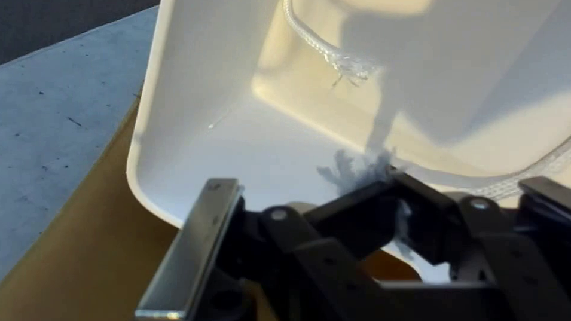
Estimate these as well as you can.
is pixel [129, 94] more distant from the lens than pixel [194, 80] yep
Taking pixel [125, 273] as the reference, how far behind it is pixel [57, 35] in depth? Tell me briefly. Subtracting the depth of pixel [125, 273] from that of pixel [57, 35] gives 1014 mm.
From the viewpoint of this shot, is pixel [226, 15] under 100 mm away? nope
How far would I have to move to get from pixel [79, 166] to pixel [194, 80] in a straight line? Tell me briefly. Straight-line distance, pixel [79, 166] to pixel [194, 80]: 361 mm.
Is pixel [79, 166] more distant from the camera than 920 mm? nope
